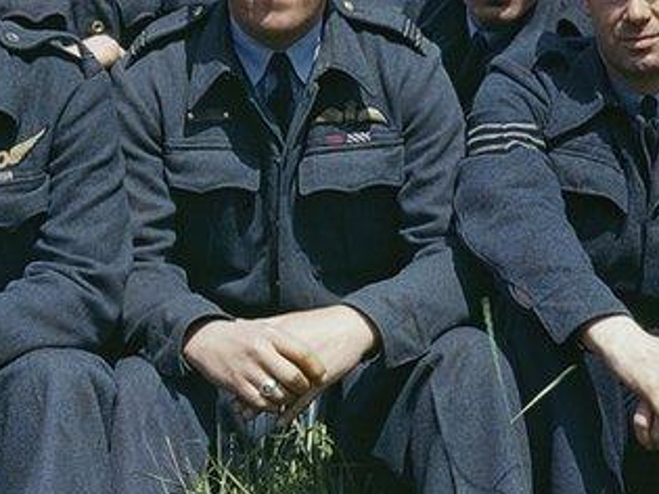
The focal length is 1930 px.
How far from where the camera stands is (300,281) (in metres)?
3.99

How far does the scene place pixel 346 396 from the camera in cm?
387

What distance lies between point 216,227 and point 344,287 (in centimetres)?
29

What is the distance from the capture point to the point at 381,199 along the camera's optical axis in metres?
4.03

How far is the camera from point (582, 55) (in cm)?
408

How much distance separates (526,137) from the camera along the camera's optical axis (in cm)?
398

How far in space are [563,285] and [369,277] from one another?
48cm

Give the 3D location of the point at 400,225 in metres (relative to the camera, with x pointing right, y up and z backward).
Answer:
(0.15, 0.05, -4.04)

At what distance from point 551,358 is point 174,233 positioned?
31.6 inches

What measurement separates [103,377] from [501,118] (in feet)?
3.28

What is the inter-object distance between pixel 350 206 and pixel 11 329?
781 mm

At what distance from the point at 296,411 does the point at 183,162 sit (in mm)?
596

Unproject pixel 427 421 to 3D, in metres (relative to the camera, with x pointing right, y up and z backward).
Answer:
(0.18, -0.33, -3.70)

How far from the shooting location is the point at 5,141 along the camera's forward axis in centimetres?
383

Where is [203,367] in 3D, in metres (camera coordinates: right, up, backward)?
(-0.24, -0.23, -3.69)

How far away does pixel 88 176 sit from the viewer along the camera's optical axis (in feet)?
12.6

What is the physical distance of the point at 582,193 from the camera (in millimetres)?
3965

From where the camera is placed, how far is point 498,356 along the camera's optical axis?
3.75m
